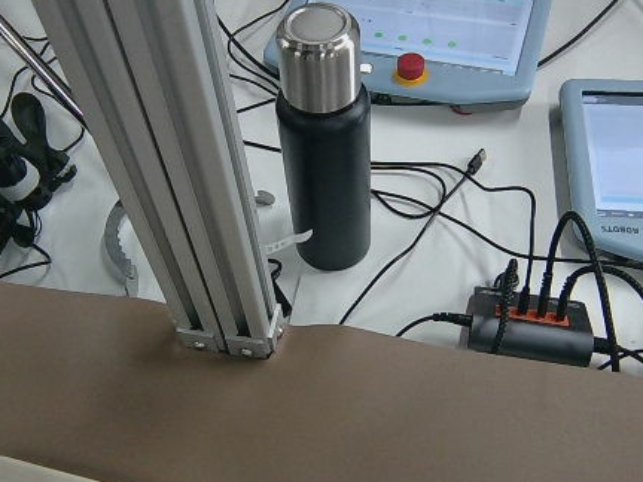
line length the point at (372,252) to the point at (305,58) (millimeters): 235
viewer distance to the point at (591,153) (millimeters): 661
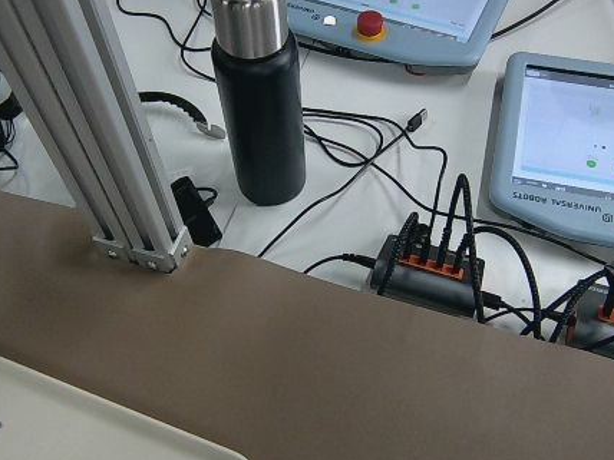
line length the point at (42,188) to the point at (299,146) (millimeters): 278
viewer distance to the point at (17,414) (millimeters): 453
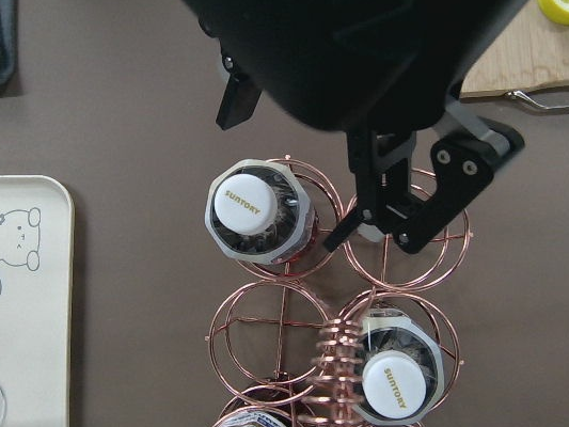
line length the point at (264,412) to the point at (166,29) (millimeters): 365
viewer distance to the point at (263,31) (millimeters): 103
